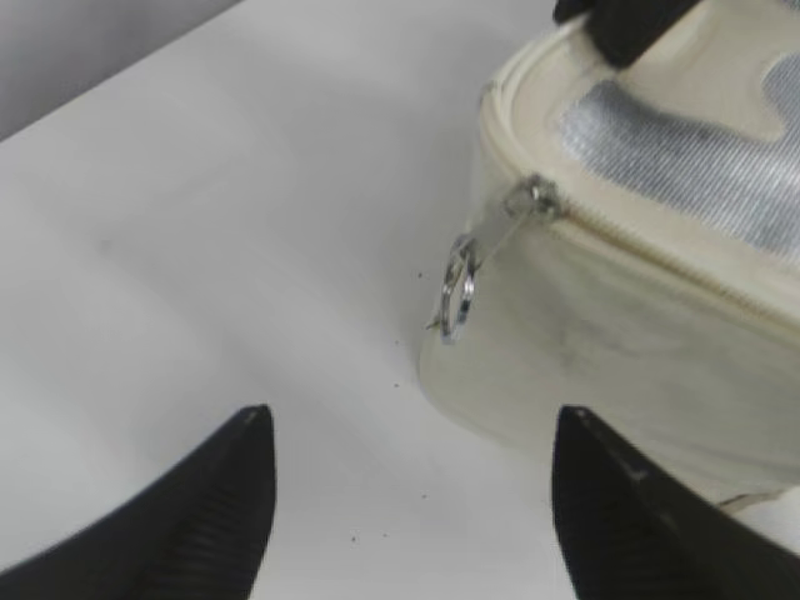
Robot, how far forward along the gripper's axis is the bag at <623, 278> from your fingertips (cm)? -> 3.1 cm
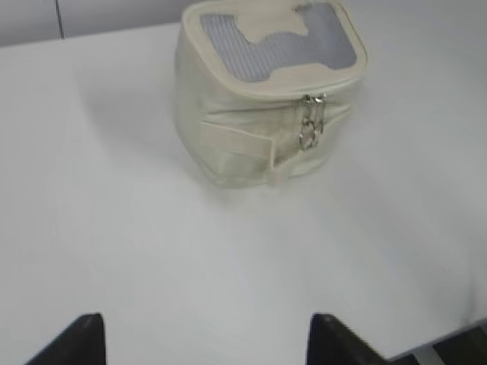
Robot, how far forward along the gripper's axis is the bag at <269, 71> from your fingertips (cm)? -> 36.9 cm
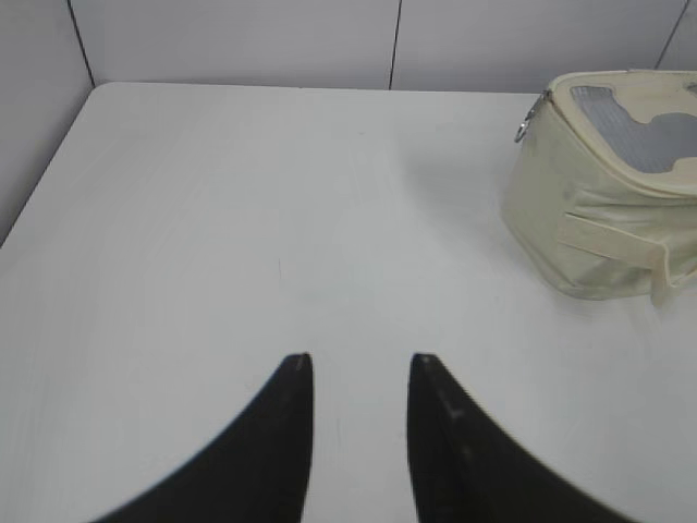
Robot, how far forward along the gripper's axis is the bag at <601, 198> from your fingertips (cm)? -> 28.6 cm
